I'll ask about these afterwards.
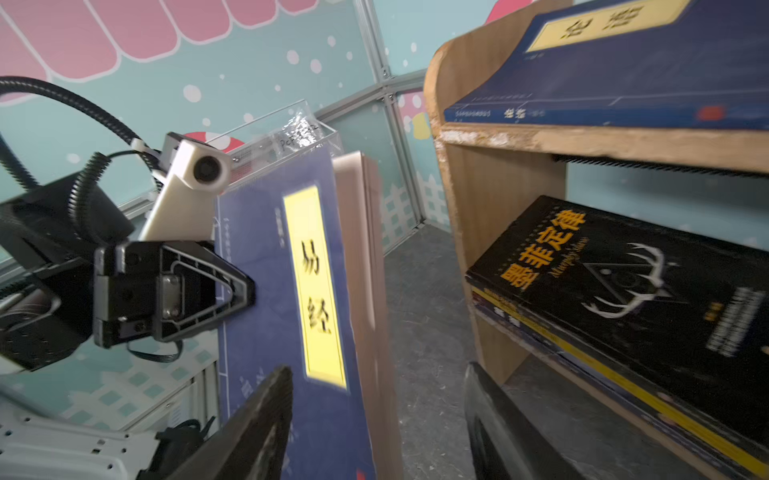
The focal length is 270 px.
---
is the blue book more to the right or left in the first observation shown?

right

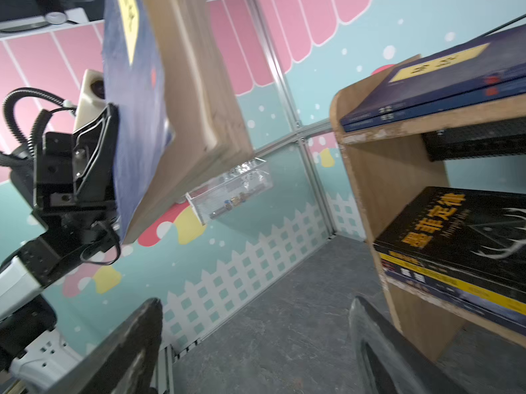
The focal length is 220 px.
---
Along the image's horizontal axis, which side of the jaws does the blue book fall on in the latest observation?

right

